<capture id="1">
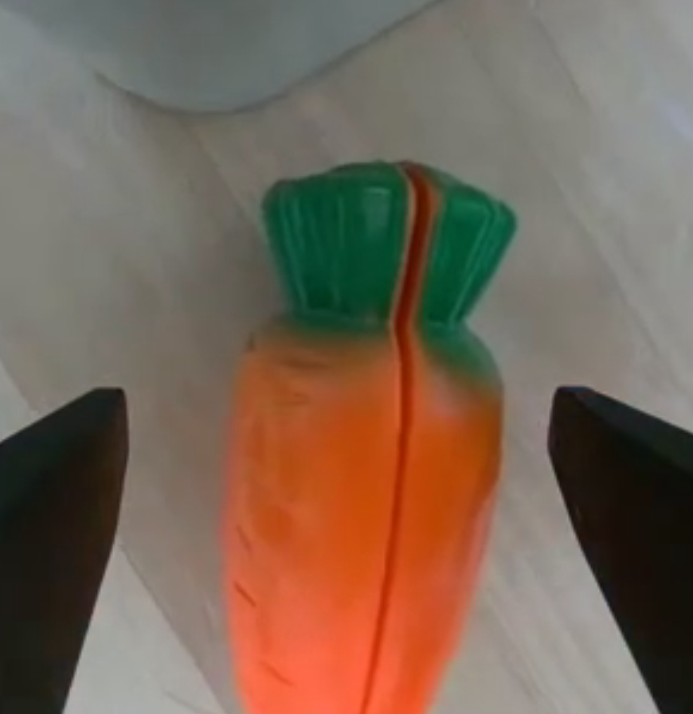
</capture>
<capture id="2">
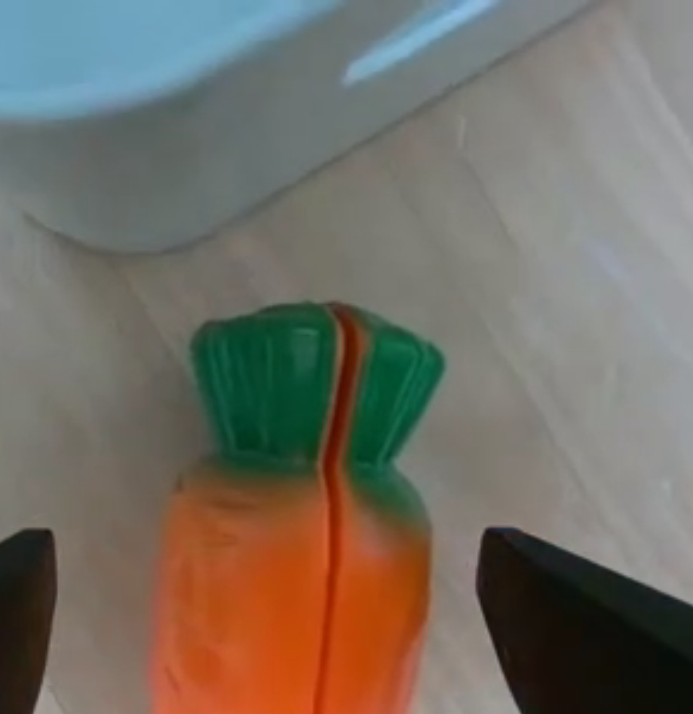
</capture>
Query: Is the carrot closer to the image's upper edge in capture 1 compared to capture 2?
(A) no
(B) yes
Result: (B) yes
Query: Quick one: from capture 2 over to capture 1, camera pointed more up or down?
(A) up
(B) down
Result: (B) down
